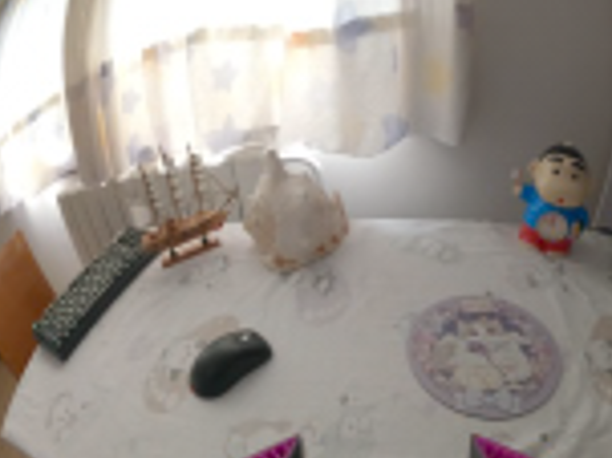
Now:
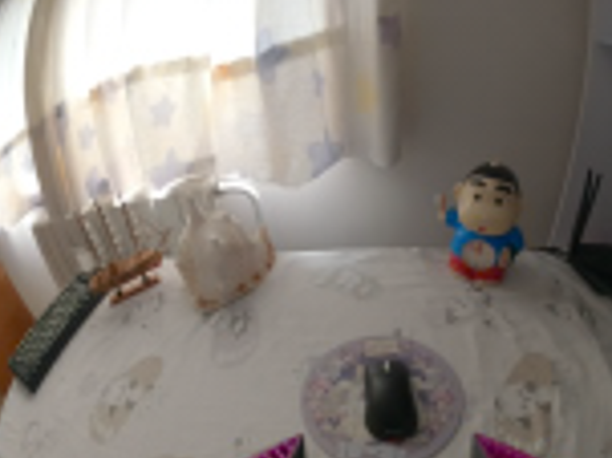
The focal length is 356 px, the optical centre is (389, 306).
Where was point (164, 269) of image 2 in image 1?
[224, 232]
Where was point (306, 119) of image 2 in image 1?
[380, 96]
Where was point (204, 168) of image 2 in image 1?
[263, 137]
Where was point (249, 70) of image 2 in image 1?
[326, 41]
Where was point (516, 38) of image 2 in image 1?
[568, 42]
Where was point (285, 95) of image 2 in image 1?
[363, 71]
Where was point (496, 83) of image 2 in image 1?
[550, 80]
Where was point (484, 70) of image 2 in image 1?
[540, 68]
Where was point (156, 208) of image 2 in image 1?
[215, 175]
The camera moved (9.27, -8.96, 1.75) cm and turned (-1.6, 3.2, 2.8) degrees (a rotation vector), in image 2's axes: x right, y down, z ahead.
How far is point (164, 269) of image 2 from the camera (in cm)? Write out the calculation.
In image 1: (224, 232)
Lens distortion: too large to triangulate
Depth ≈ 68.5 cm
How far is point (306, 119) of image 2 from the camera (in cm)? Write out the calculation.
In image 1: (380, 96)
Lens distortion: too large to triangulate
Depth ≈ 65.6 cm
